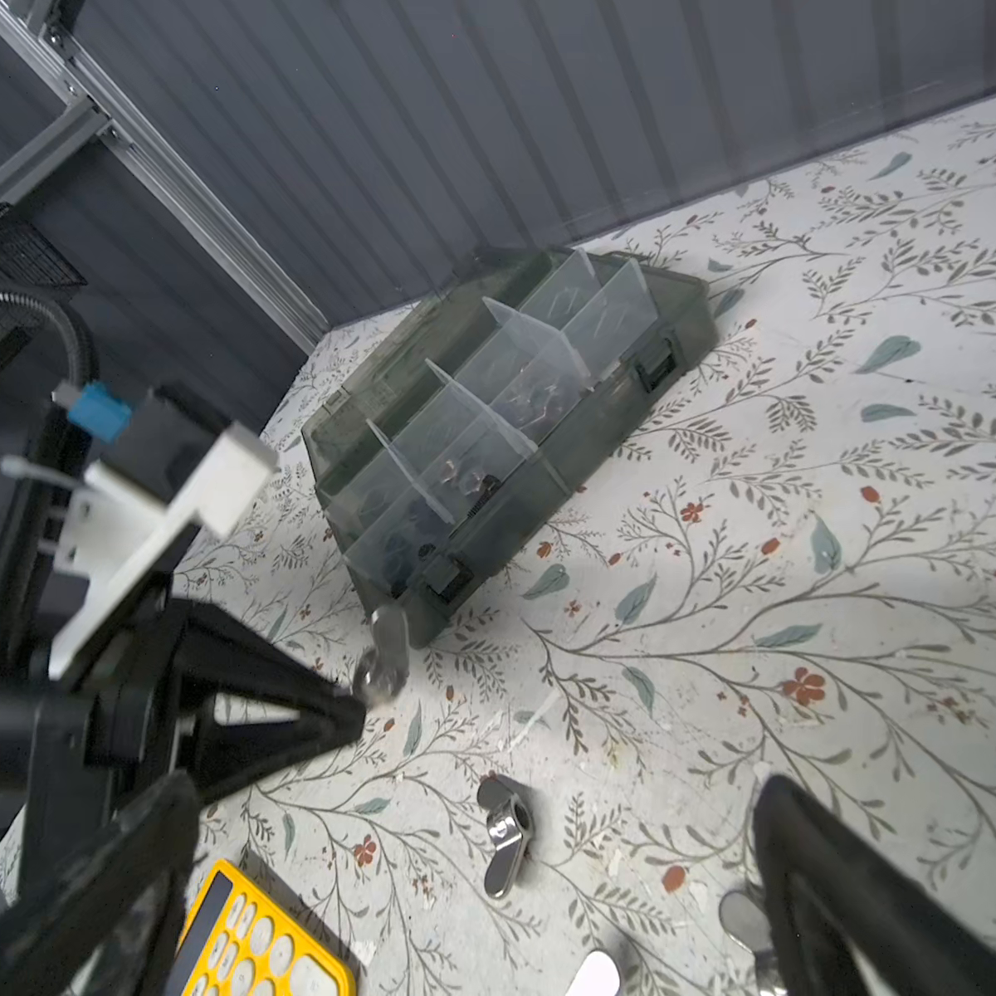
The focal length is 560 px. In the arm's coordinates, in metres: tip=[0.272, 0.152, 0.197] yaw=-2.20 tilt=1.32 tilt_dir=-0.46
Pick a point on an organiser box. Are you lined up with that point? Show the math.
Organiser box: at (569, 458)
Where the gripper would land, going straight down: (745, 960)
Gap right in the image ≈ -0.022 m
Gap up in the image ≈ 0.241 m
Image right, in the arm's axes = (cos(yaw), sin(yaw)) = (cos(-2.20), sin(-2.20)) = (-0.589, -0.808)
Image up, in the arm's axes = (-sin(yaw), cos(yaw)) = (0.808, -0.589)
Move = gap right * image right + gap up * image up = -0.022 * (-0.589, -0.808) + 0.241 * (0.808, -0.589) = (0.208, -0.124) m
Goal = tip + move = (0.272, 0.152) + (0.208, -0.124) = (0.480, 0.028) m
Distance to move = sqrt(0.208^2 + (-0.124)^2) = 0.242 m
Lined up (within 0.02 m)? 0.242 >= 0.02, so no
